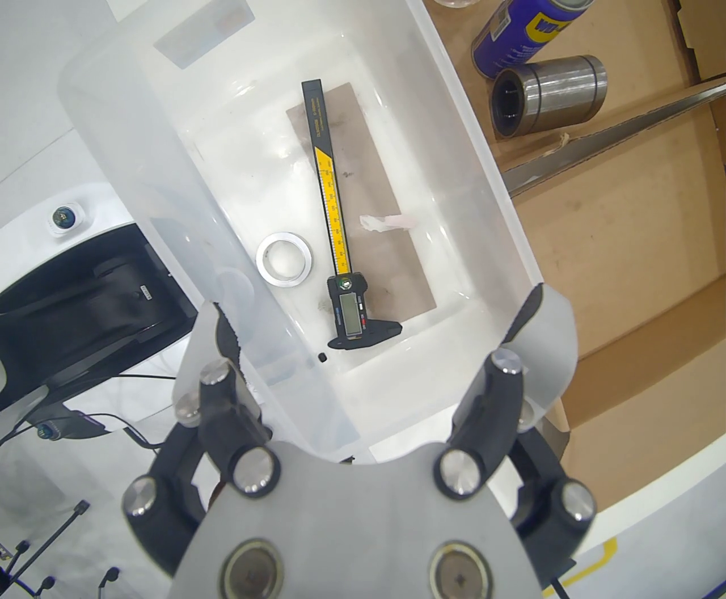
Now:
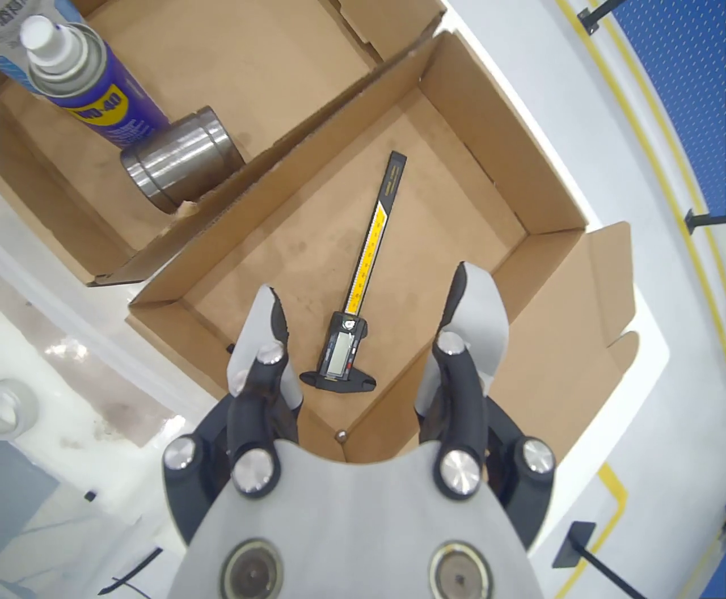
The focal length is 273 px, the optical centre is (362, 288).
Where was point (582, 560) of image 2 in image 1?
[546, 589]
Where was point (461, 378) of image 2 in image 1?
on the gripper
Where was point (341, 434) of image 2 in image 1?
hidden
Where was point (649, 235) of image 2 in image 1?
out of view
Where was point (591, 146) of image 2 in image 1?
out of view
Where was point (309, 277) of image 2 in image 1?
[571, 235]
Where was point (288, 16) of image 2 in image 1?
out of view
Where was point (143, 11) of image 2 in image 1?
out of view
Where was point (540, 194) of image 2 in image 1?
out of view
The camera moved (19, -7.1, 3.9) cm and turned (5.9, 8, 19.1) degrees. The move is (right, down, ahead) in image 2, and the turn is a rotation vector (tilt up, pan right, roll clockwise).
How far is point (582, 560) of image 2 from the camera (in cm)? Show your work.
Same point in image 1: (546, 589)
Lens distortion: too large to triangulate
Depth by eye ~ 148.4 cm
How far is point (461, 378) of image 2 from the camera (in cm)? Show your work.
Same point in image 1: it moves with the camera, so can't triangulate
Depth by eye ~ 7.7 cm
